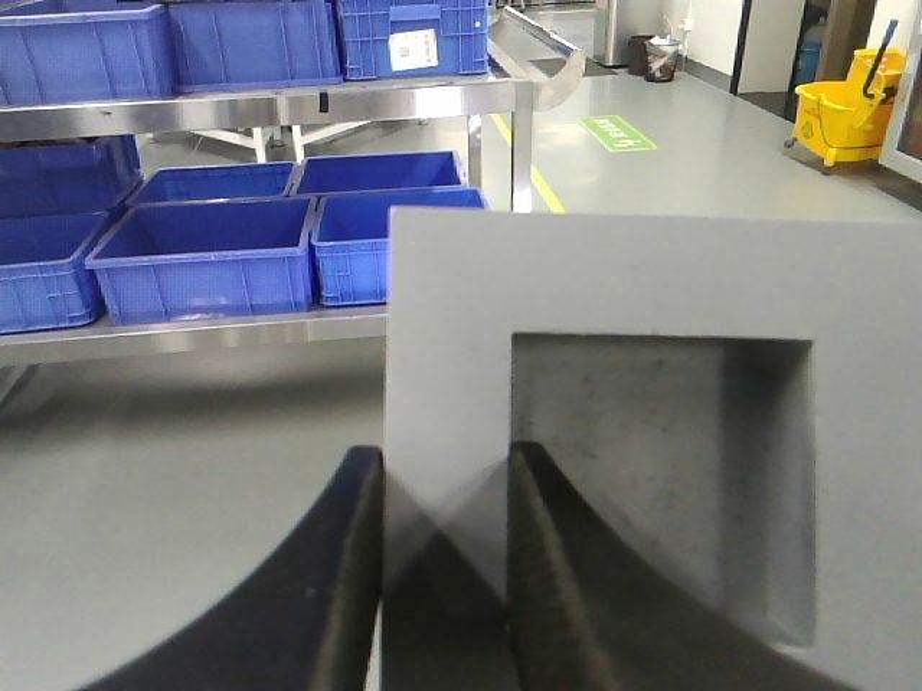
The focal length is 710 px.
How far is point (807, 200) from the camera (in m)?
3.102
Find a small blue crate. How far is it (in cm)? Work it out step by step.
Location: (175, 262)
Edge pixels: (90, 266), (307, 255)
Size in the image = √((307 − 90)² + (266 − 255)²) = 217 px
Actual size ≈ 45.4 cm
Depth = focal length × actual size / size in the image = 710 × 45.4 / 217 = 148.5 cm
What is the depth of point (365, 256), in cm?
158.6
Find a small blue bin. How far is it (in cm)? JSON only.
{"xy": [264, 179], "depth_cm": 206.1}
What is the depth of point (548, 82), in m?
1.352
